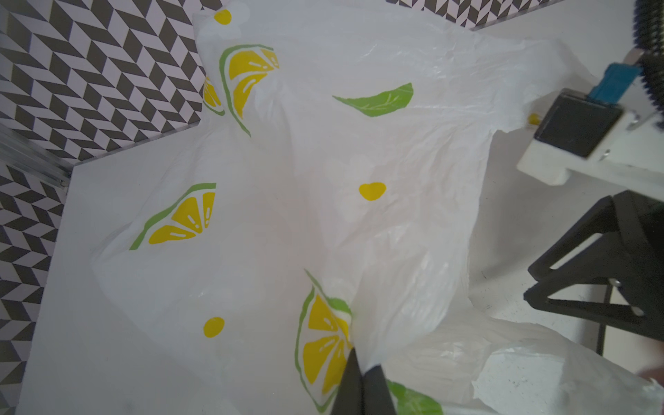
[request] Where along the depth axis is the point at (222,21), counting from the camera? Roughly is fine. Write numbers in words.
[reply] six inches
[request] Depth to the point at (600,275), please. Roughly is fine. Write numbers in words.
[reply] seven inches
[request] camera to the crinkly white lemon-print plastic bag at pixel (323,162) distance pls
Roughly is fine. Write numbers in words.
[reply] four inches
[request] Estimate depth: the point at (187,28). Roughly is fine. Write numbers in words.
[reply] thirteen inches
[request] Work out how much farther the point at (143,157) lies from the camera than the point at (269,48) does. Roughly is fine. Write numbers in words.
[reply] ten inches
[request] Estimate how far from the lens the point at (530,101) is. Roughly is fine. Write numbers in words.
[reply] six inches
